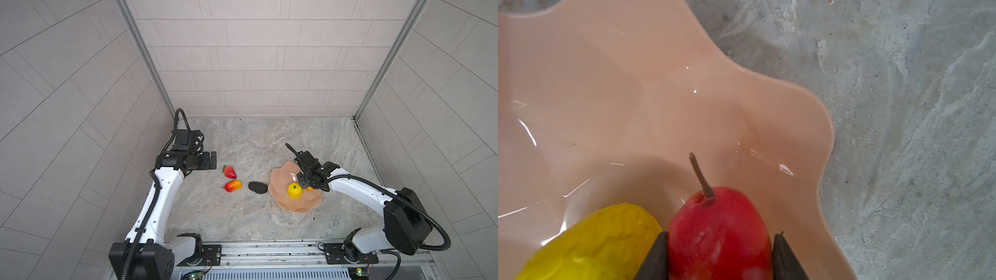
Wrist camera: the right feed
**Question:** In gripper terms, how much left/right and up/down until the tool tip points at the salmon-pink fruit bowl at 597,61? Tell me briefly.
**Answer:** I'd say 7.0 cm to the left and 5.8 cm up.

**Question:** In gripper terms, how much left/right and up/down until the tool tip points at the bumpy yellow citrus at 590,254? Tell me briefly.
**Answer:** I'd say 5.9 cm to the left and 0.2 cm down.

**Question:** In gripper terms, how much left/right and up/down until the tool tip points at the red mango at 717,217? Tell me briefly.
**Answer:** I'd say 0.5 cm to the left and 2.3 cm up.

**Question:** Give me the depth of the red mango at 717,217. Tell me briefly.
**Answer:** Approximately 7.7 cm.

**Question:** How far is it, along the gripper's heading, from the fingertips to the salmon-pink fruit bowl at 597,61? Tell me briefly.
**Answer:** Approximately 5.4 cm.

